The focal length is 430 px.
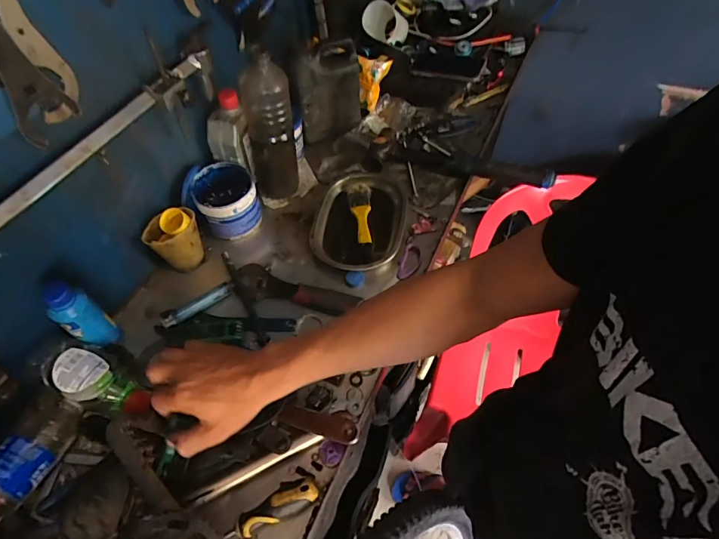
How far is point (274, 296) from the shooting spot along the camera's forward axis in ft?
2.272

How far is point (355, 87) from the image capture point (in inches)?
33.97

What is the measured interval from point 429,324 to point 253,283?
36.7cm

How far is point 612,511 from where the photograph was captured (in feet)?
0.824

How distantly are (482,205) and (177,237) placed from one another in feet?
3.501

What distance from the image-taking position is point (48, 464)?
0.515 m

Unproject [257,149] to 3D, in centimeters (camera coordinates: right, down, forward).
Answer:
(-17.5, -20.6, 73.8)

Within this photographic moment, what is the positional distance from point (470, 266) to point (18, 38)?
510 mm

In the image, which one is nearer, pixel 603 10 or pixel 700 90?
pixel 603 10

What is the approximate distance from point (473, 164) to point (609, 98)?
0.613m

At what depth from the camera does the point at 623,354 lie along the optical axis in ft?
0.805

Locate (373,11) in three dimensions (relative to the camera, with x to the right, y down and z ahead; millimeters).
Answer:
(31, -574, 957)

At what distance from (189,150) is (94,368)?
36.4 cm

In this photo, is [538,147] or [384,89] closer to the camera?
[384,89]

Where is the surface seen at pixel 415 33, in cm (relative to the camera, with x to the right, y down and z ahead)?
(13.6, -57.2, 104.4)

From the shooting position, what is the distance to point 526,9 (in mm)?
1019

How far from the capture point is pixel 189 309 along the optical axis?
0.665m

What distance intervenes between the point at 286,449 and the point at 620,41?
1.129m

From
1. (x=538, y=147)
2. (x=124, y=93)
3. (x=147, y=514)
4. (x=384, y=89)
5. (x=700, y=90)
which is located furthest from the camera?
(x=538, y=147)

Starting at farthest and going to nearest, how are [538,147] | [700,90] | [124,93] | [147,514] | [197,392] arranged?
[538,147]
[700,90]
[124,93]
[147,514]
[197,392]

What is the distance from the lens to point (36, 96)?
44.3 cm

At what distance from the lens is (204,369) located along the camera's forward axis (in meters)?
0.447

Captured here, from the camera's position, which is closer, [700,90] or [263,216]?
[263,216]
